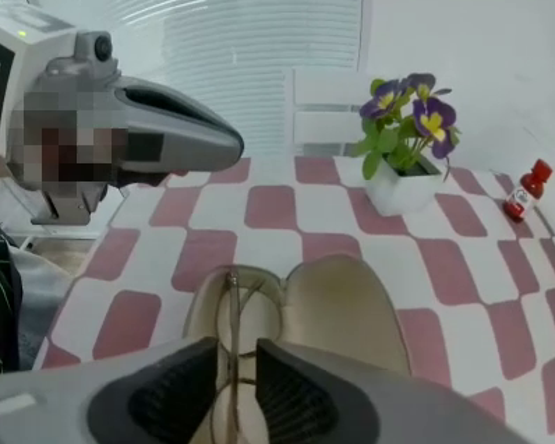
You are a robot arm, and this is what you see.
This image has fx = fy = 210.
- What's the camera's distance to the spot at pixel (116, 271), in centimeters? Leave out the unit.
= 20.0
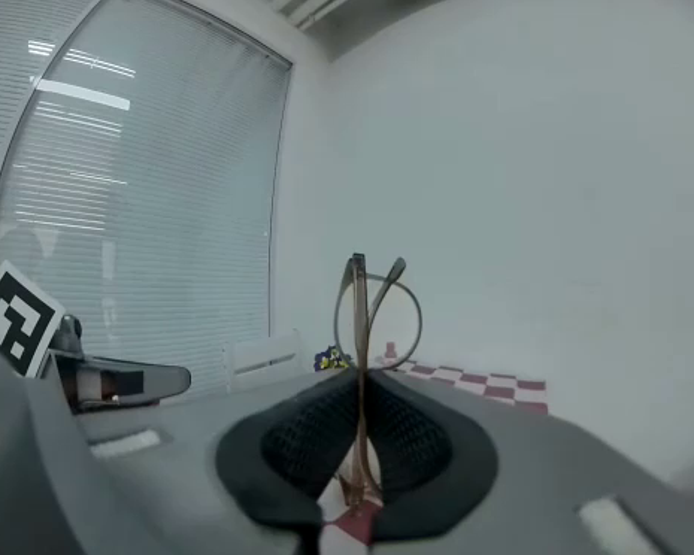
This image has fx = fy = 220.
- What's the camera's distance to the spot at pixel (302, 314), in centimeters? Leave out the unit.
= 110.0
